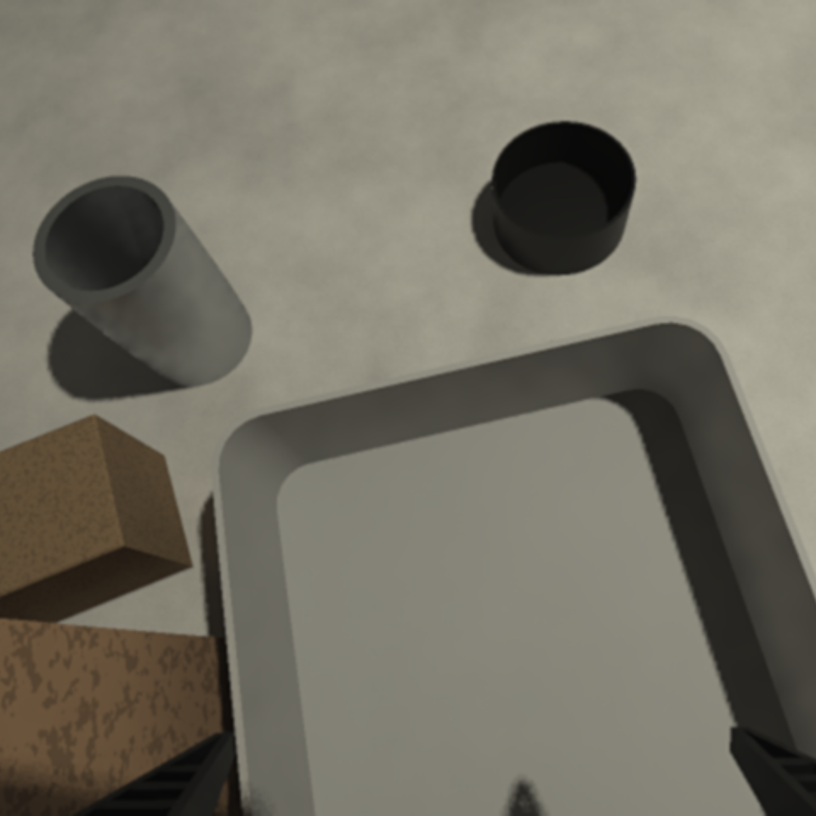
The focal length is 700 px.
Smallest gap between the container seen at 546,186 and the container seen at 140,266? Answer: 11.4 cm
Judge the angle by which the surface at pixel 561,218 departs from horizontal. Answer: 0 degrees
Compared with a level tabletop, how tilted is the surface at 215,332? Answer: 89 degrees
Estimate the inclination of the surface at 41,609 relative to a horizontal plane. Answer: 90 degrees
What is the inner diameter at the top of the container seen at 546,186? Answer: 5.6 cm
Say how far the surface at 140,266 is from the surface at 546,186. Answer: 17.9 cm
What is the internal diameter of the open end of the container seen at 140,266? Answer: 4.2 cm
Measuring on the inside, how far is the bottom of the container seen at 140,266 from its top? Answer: 7.6 cm
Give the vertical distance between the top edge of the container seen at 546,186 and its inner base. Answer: 2.5 cm
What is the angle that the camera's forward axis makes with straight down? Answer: 22 degrees
